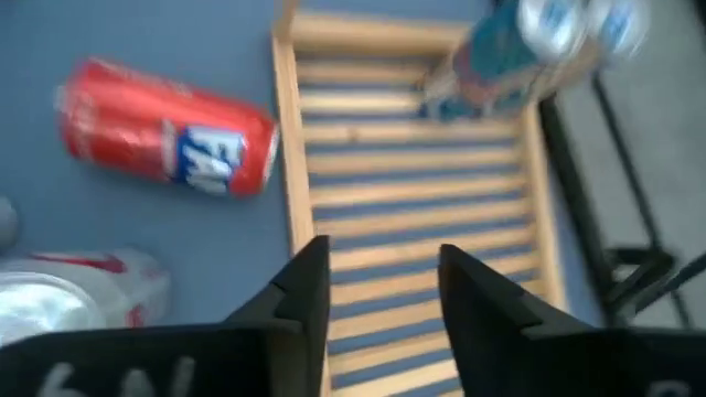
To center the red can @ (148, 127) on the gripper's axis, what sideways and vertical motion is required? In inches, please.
left: 5.3 inches and up: 0.8 inches

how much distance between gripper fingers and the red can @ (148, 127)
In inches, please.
approx. 7.2 inches

